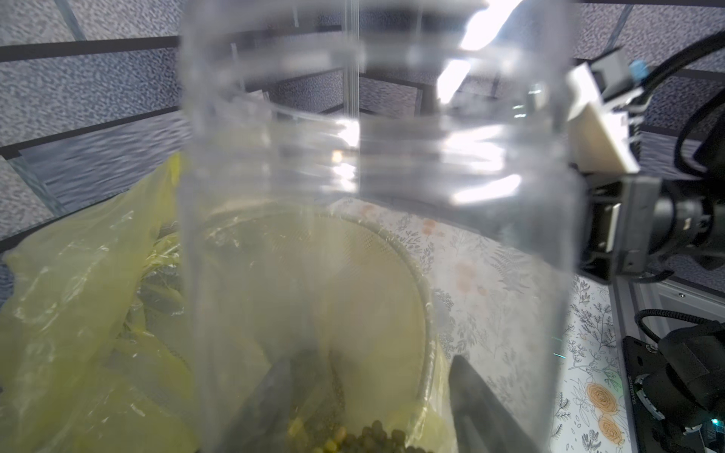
Operator: Point (169, 97) vs point (126, 264): is the first one farther from the camera?
Robot: yes
Operator: Tell me which of point (127, 157) and point (71, 66) sits nearer to the lens.
Robot: Pretty sure it's point (71, 66).
Operator: Tell me how far into the scene point (165, 362) sits, measured from the camera. In cm, please.
Robot: It's about 18.9 centimetres away.
Operator: Estimate the distance that separates point (71, 66) and point (498, 400). In cm, please.
Robot: approx 61.6 centimetres
Operator: Compute the depth of point (498, 400) in camera coordinates. In cm, please.
Robot: Its depth is about 27.8 centimetres.
Operator: How long would a straight line from point (126, 264) to point (169, 97) be? In cm, please.
Robot: My estimate is 38.2 centimetres.
Operator: If I drew a straight line from point (127, 157) to point (644, 355), how long would it be? In cm, please.
Robot: 87.5 centimetres or so.
